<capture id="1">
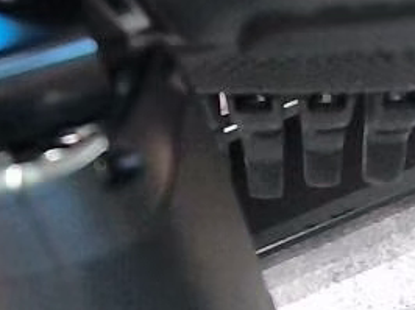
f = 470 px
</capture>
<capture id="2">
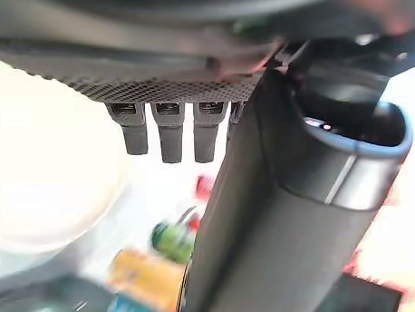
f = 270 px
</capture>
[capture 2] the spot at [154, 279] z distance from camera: 387 mm
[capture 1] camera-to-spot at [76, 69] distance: 66 mm
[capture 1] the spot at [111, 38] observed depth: 67 mm
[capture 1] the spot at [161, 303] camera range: 70 mm
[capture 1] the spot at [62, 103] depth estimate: 67 mm
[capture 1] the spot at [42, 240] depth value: 65 mm
